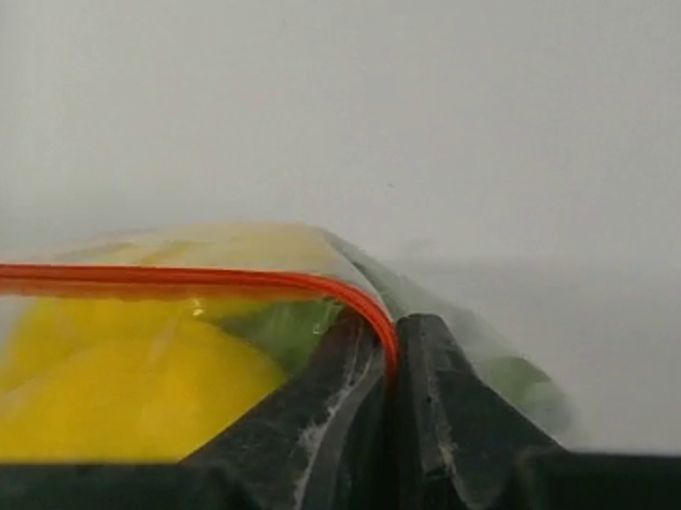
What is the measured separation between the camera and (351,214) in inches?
17.57

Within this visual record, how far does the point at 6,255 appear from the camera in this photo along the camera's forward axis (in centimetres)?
49.3

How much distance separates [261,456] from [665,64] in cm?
42.1

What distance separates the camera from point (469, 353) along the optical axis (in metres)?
0.39

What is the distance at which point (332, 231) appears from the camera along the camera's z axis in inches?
17.48

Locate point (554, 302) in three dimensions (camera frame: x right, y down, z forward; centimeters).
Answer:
(10.7, 2.4, 39.6)

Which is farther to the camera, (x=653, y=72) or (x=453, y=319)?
(x=653, y=72)

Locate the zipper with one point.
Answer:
(85, 274)

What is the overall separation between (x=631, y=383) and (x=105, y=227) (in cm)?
30.4

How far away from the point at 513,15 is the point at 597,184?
12.6cm

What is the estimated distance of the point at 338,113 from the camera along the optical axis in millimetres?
477

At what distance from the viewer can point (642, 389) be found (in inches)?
14.52

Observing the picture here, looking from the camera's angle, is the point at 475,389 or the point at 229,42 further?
the point at 229,42

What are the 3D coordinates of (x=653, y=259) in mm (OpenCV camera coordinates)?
(157, 2, 392)

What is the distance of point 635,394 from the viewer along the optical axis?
369 millimetres

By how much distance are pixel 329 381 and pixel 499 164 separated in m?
0.35

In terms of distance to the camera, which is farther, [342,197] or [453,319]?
[342,197]

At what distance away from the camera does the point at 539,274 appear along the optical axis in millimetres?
404
